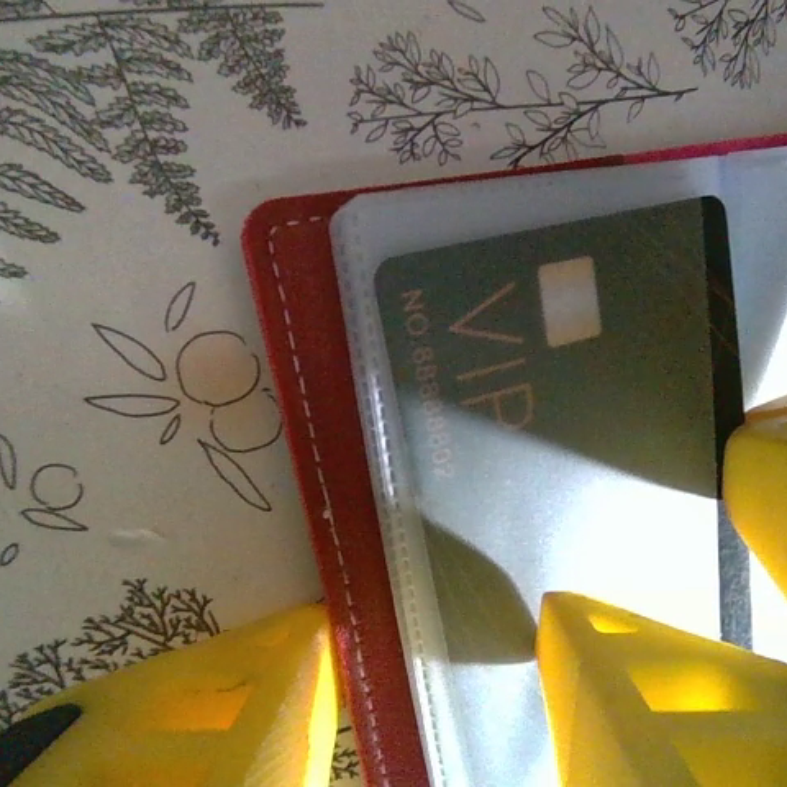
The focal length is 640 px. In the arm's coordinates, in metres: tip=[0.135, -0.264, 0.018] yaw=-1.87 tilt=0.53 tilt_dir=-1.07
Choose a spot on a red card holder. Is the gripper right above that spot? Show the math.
Red card holder: pixel (300, 410)
Spot straight below the gripper: (440, 628)
Gap right in the picture: about -0.020 m
Gap up in the picture: about 0.034 m
Picture right, in the arm's axes = (cos(yaw), sin(yaw)) = (cos(-1.87), sin(-1.87)) = (-0.295, -0.956)
Picture up, in the arm's axes = (-sin(yaw), cos(yaw)) = (0.956, -0.295)
Move = gap right * picture right + gap up * picture up = -0.020 * (-0.295, -0.956) + 0.034 * (0.956, -0.295) = (0.038, 0.009) m
Goal = tip + move = (0.135, -0.264) + (0.038, 0.009) = (0.173, -0.255) m
Length of the move = sqrt(0.038^2 + 0.009^2) = 0.039 m
Lined up (within 0.02 m)? 0.039 >= 0.02, so no
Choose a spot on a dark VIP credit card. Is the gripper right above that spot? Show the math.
Dark VIP credit card: pixel (604, 353)
Spot straight below the gripper: (440, 628)
Gap right in the picture: about 0.022 m
Gap up in the picture: about 0.040 m
Picture right, in the arm's axes = (cos(yaw), sin(yaw)) = (cos(-1.87), sin(-1.87)) = (-0.295, -0.956)
Picture up, in the arm's axes = (-sin(yaw), cos(yaw)) = (0.956, -0.295)
Move = gap right * picture right + gap up * picture up = 0.022 * (-0.295, -0.956) + 0.040 * (0.956, -0.295) = (0.032, -0.033) m
Goal = tip + move = (0.135, -0.264) + (0.032, -0.033) = (0.167, -0.297) m
Length of the move = sqrt(0.032^2 + (-0.033)^2) = 0.046 m
Lined up (within 0.02 m)? 0.046 >= 0.02, so no
